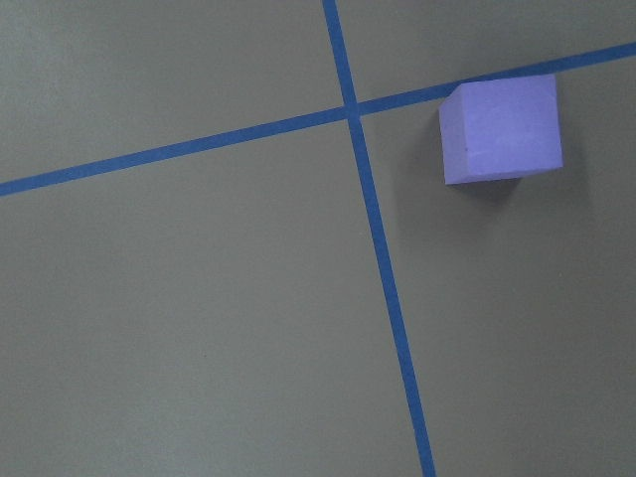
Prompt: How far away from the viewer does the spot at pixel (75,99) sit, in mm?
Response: about 364 millimeters

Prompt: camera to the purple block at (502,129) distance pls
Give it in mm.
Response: about 294 millimeters

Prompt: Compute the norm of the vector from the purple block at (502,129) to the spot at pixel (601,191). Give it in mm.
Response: about 125 millimeters

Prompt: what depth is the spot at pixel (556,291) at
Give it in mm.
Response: about 362 millimeters

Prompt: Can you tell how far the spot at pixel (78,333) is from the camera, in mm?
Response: about 374 millimeters

